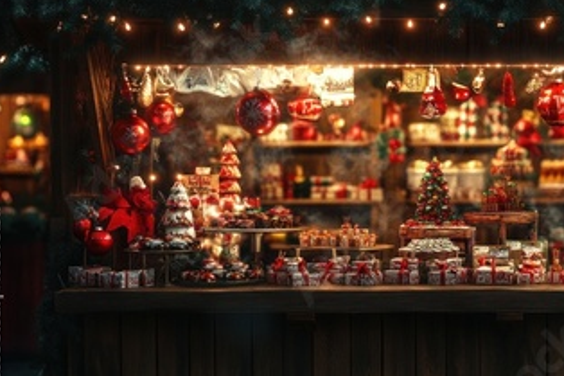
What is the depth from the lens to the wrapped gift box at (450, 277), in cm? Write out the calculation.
Edge pixels: (427, 275), (468, 275)
Physical size across the view ~ 31.1 cm
Size in pixels = 468 - 427 = 41 px
Focal length ~ 1130 px
Depth = focal length * physical size / size in pixels = 1130 * 31.1 / 41 = 857.1 cm
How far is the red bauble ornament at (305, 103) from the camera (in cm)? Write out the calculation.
Edge pixels: (287, 106), (323, 106)
Physical size across the view ~ 33.2 cm
Size in pixels = 323 - 287 = 36 px
Depth = focal length * physical size / size in pixels = 1130 * 33.2 / 36 = 1042.1 cm
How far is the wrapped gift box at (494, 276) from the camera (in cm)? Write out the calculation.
Edge pixels: (474, 275), (515, 275)
Physical size across the view ~ 31.8 cm
Size in pixels = 515 - 474 = 41 px
Depth = focal length * physical size / size in pixels = 1130 * 31.8 / 41 = 876.4 cm
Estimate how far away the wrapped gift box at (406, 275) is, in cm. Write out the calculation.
Edge pixels: (383, 277), (418, 276)
Physical size across the view ~ 27.1 cm
Size in pixels = sqrt((418 - 383)**2 + (277 - 276)**2) = 35 px
Depth = focal length * physical size / size in pixels = 1130 * 27.1 / 35 = 874.9 cm
